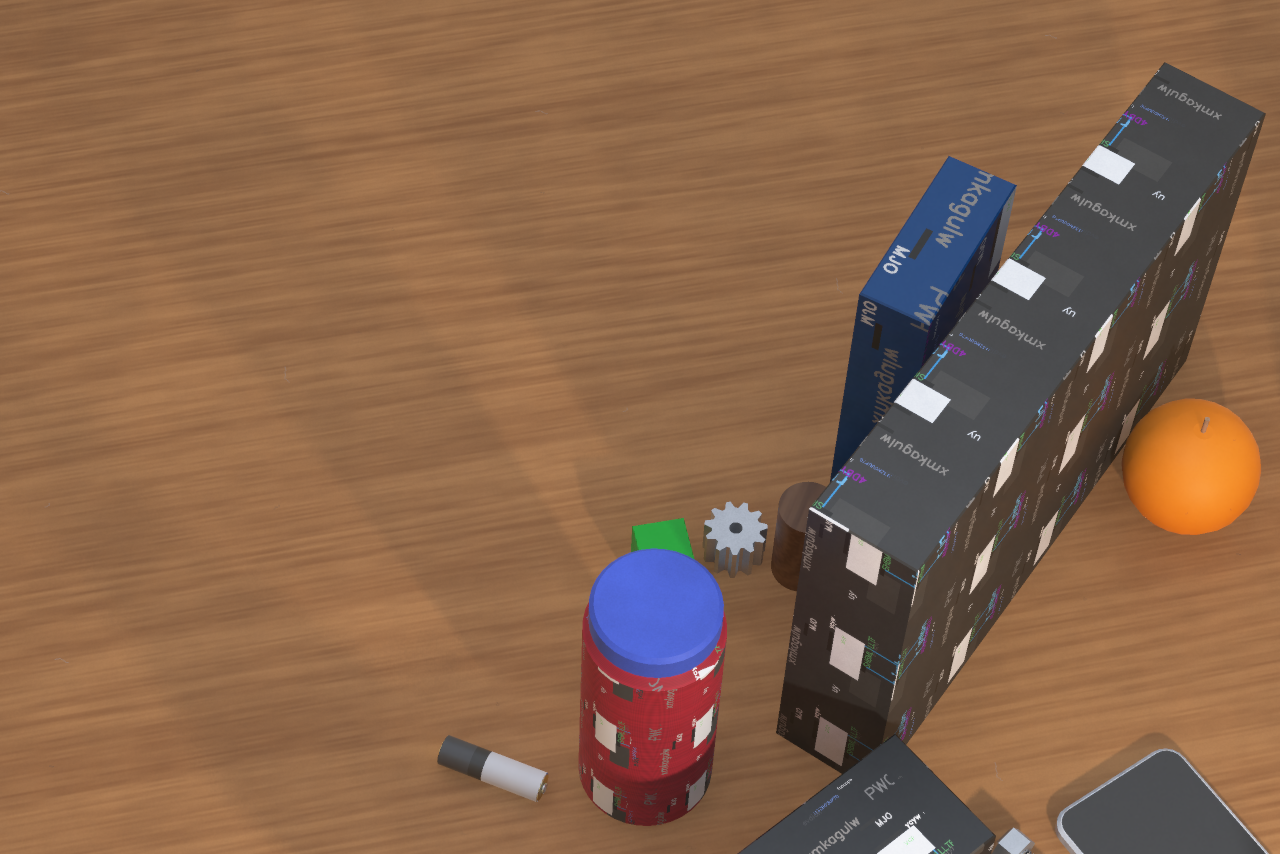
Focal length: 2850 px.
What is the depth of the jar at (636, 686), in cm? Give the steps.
True size: about 6.0 cm
Endpoints: (581, 685), (720, 689)
Apparent size = sqrt((720 - 581)^2 + (689 - 685)^2) = 139 px
Depth = focal length * true size / apparent size = 2850 * 6.0 / 139 = 123.0 cm
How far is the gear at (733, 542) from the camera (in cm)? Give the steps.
True size: about 3.3 cm
Endpoints: (730, 577), (737, 508)
Apparent size = sqrt((737 - 730)^2 + (577 - 508)^2) = 69 px
Depth = focal length * true size / apparent size = 2850 * 3.3 / 69 = 136.3 cm
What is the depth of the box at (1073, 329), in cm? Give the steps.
True size: about 36.0 cm
Endpoints: (779, 734), (1240, 101)
Apparent size = sqrt((1240 - 779)^2 + (734 - 101)^2) = 783 px
Depth = focal length * true size / apparent size = 2850 * 36.0 / 783 = 131.0 cm
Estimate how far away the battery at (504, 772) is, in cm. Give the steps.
True size: about 5.2 cm
Endpoints: (440, 748), (545, 788)
Apparent size = sqrt((545 - 440)^2 + (788 - 748)^2) = 112 px
Depth = focal length * true size / apparent size = 2850 * 5.2 / 112 = 132.3 cm
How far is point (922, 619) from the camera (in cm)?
121.0
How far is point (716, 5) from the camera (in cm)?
158.9
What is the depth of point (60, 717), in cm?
132.3
